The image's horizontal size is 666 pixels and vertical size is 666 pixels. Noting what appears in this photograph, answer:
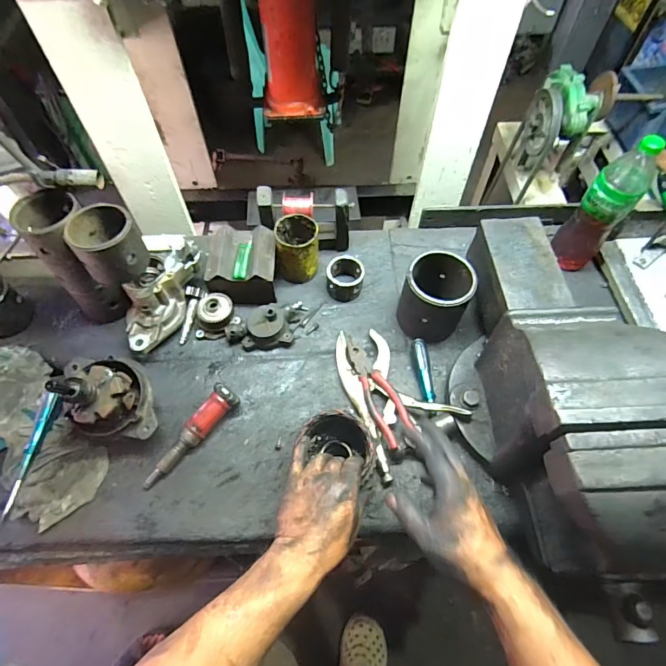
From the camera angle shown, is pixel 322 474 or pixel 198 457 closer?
pixel 322 474

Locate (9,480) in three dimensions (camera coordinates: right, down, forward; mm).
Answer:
(-495, 226, 639)

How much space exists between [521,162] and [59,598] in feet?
6.09

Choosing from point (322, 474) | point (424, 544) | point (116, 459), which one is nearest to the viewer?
point (424, 544)

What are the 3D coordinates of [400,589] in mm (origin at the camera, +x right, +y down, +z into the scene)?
(207, 784, 1274)

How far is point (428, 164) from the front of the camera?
0.90 m

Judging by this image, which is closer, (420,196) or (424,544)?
(424,544)

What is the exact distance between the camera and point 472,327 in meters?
0.77

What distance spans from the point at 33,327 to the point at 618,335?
3.052ft

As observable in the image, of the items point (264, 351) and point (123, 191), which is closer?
point (264, 351)

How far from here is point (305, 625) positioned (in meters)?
1.33

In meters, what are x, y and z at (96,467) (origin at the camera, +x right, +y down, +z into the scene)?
(-0.371, 0.210, 0.655)

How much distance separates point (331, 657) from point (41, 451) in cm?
111.6

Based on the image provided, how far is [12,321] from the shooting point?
0.76 meters

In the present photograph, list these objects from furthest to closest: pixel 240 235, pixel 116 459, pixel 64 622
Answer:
pixel 64 622, pixel 240 235, pixel 116 459

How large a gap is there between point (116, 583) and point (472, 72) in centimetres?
120.0

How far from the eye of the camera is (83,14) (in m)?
0.63

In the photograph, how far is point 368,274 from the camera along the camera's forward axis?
83.1cm

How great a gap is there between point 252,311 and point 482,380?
0.41 m

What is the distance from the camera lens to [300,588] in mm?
418

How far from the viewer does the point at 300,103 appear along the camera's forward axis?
86.1 cm

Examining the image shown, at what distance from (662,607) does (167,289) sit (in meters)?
2.19

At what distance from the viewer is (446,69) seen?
727 mm
